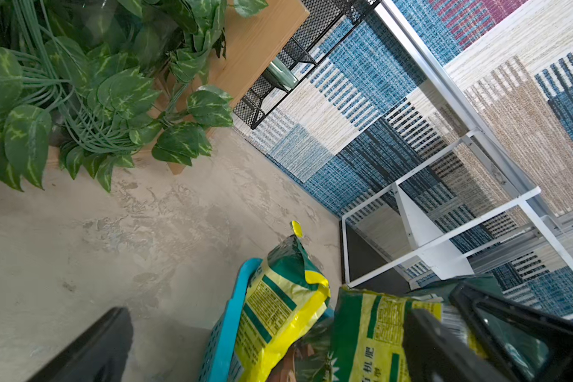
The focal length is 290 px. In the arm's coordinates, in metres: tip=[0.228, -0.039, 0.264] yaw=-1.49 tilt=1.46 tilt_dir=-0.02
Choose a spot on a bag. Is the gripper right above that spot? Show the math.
Bag: at (367, 350)
Where the gripper would land: below the picture
Gap right in the picture ≈ 0.111 m
Gap up in the picture ≈ 0.032 m
Picture right, in the arm's axes = (cos(yaw), sin(yaw)) = (cos(-1.49), sin(-1.49)) = (0.081, -0.997)
Picture up, in the arm's axes = (-sin(yaw), cos(yaw)) = (0.997, 0.081)
Move = gap right × picture right + gap up × picture up = 0.111 × (0.081, -0.997) + 0.032 × (0.997, 0.081) = (0.041, -0.108) m
New position = tip + move = (0.228, -0.039) + (0.041, -0.108) = (0.269, -0.147) m
Distance to move = √(0.041² + (-0.108)²) = 0.116 m
Lined up (within 0.02 m)? 0.116 ≥ 0.02, so no
